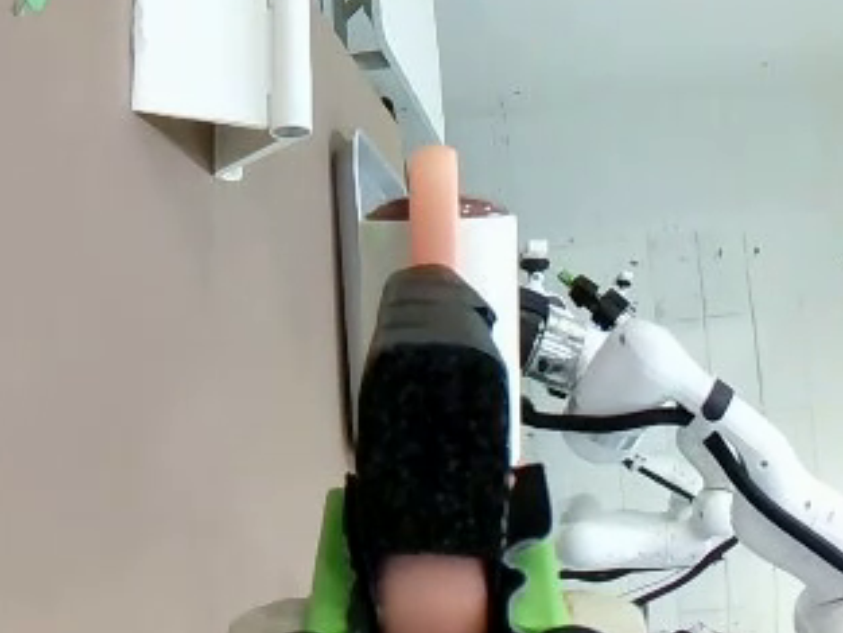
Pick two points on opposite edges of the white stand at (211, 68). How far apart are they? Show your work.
Real size ≈ 10.9 cm
Opposite edges: (133, 68), (311, 68)
Size in the image = 311 - 133 = 178 px
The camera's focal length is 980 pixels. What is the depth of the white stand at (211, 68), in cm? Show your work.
Distance from the camera = focal length * real size / size in the image = 980 * 10.9 / 178 = 60.0 cm
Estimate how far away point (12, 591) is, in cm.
38.0
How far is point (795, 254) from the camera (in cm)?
385.0
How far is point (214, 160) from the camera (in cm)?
67.4
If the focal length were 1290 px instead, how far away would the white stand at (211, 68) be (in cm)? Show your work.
Distance from the camera = focal length * real size / size in the image = 1290 * 10.9 / 178 = 79.0 cm
